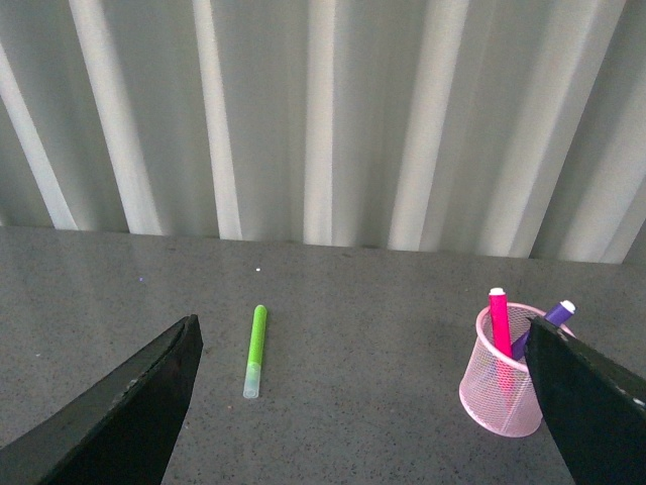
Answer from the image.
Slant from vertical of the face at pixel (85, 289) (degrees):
90 degrees
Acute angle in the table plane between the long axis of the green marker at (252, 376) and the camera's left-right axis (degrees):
88 degrees
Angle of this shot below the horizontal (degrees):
29 degrees
